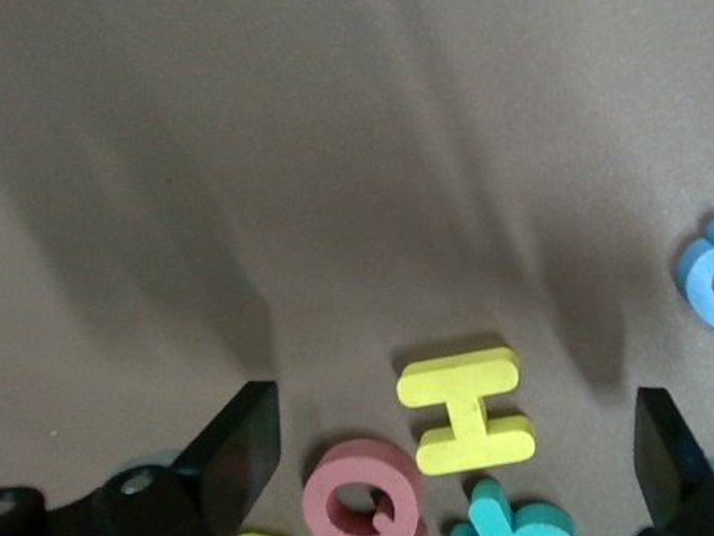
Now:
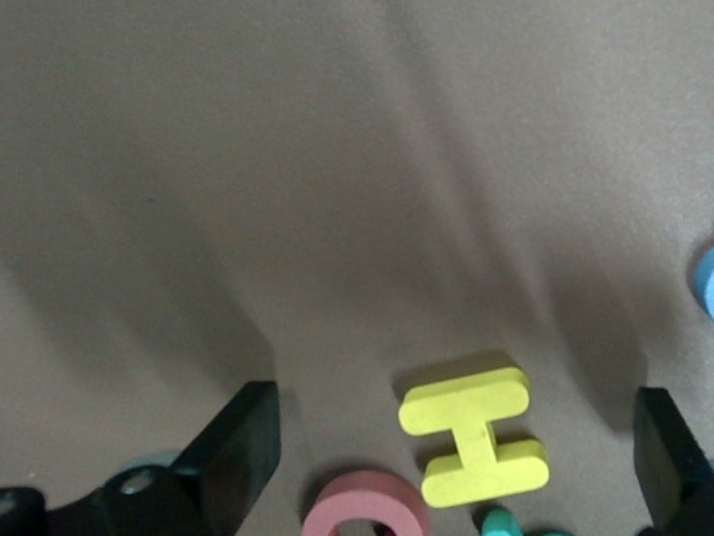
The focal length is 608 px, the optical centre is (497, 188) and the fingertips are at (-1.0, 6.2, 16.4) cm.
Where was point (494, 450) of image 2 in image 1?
[485, 424]
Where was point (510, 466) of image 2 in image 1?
[499, 439]
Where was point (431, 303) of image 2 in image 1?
[431, 284]
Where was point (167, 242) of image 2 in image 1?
[186, 221]
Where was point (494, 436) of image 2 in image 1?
[485, 410]
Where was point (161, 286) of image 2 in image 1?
[178, 261]
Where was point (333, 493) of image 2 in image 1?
[334, 458]
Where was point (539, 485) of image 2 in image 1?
[526, 457]
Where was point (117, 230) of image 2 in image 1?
[139, 207]
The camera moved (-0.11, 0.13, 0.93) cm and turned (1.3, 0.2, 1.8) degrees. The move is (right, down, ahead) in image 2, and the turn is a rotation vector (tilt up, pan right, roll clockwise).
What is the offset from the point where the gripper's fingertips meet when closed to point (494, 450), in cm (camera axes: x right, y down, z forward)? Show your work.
Match in image 1: (485, 424)
Lens distortion: small
Without the rotation = (485, 424) rotated by (-1.3, -0.2, -1.8) degrees = (490, 440)
Shift in y = 440 − 450 = -10 px
Pixels from centre = 440 − 188 = 252 px
Depth = (focal length × move down − pixels from centre × move ahead) ÷ shift = (608 × 0.13 − 252 × 0.93) ÷ (-10) = (79.04 − 234.36) ÷ (-10) = -155.32 ÷ (-10) = 15.5 cm
Right of the camera = (x − centre x) × depth ÷ focal length = (494 − 497) × 15.5 ÷ 608 = -0.1 cm
Down from the camera = (y − centre y) × depth ÷ focal length = (450 − 188) × 15.5 ÷ 608 = 6.7 cm
From the fingertips = (right, down, depth) − fingertips = (-0.1, 6.7, 15.5) − (-1.0, 6.2, 16.4) = (0.9, 0.5, -0.9) cm
If I closed now, would that point be between the fingertips? yes
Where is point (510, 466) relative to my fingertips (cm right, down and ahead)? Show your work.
Match in image 1: (499, 439)
Lens distortion: small
Without the rotation = (499, 439) rotated by (-1.3, -0.2, -1.8) degrees = (505, 455)
Shift in y = 455 − 466 = -11 px
Pixels from centre = 455 − 188 = 267 px
Depth = (focal length × move down − pixels from centre × move ahead) ÷ shift = (608 × 0.13 − 267 × 0.93) ÷ (-11) = (79.04 − 248.31) ÷ (-11) = -169.27 ÷ (-11) = 15.4 cm
Right of the camera = (x − centre x) × depth ÷ focal length = (510 − 497) × 15.4 ÷ 608 = 0.3 cm
Down from the camera = (y − centre y) × depth ÷ focal length = (466 − 188) × 15.4 ÷ 608 = 7.0 cm
From the fingertips = (right, down, depth) − fingertips = (0.3, 7.0, 15.4) − (-1.0, 6.2, 16.4) = (1.3, 0.8, -1.0) cm
If I closed now, would that point be between the fingertips? yes
